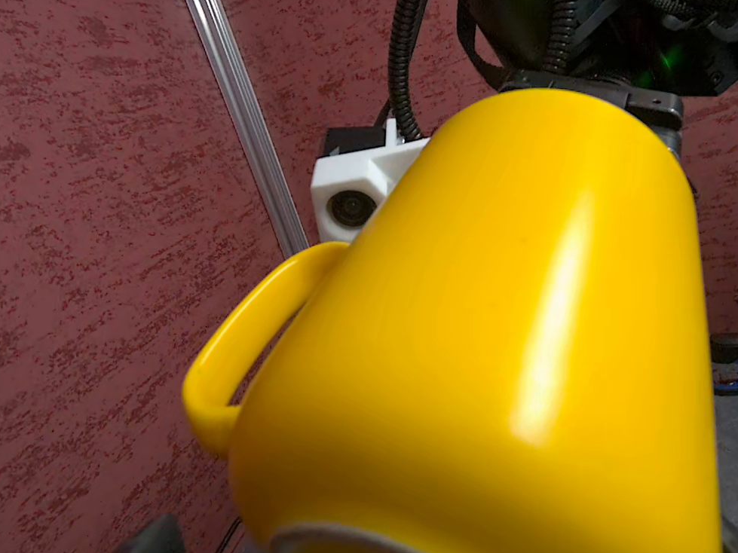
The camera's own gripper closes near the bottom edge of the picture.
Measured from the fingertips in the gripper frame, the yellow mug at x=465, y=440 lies 0.1 in right, 1.6 in up and 0.7 in back.
